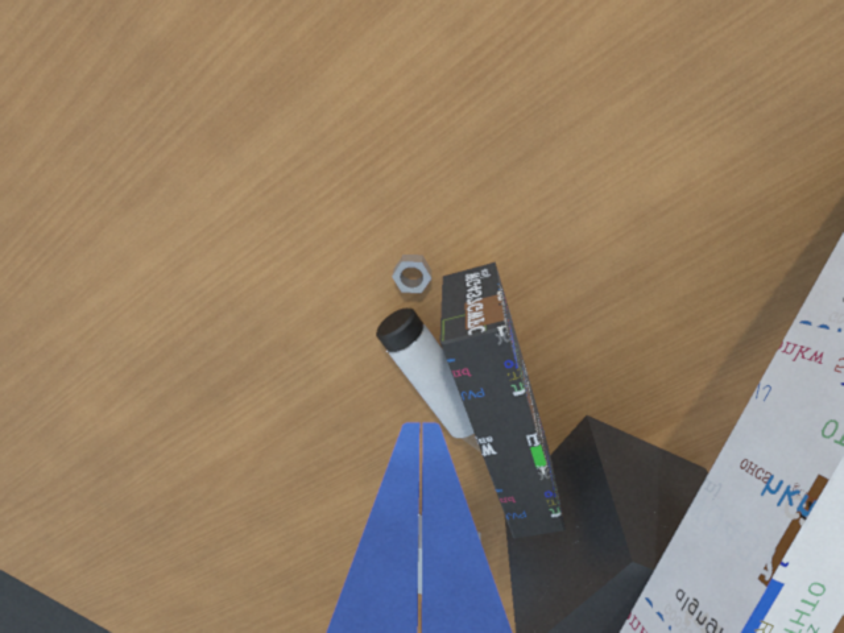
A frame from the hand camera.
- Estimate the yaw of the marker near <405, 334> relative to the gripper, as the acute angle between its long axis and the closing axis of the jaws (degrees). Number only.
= 58
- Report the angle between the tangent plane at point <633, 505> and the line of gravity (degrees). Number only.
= 0
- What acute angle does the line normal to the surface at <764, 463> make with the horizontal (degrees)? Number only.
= 0
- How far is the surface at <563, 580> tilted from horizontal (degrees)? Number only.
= 90
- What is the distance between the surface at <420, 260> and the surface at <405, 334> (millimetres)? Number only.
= 28
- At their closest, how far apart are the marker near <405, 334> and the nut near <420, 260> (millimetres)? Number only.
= 8
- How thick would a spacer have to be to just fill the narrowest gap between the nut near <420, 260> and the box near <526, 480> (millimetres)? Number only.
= 5
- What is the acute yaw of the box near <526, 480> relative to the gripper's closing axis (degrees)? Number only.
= 71
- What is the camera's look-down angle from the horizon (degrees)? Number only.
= 59
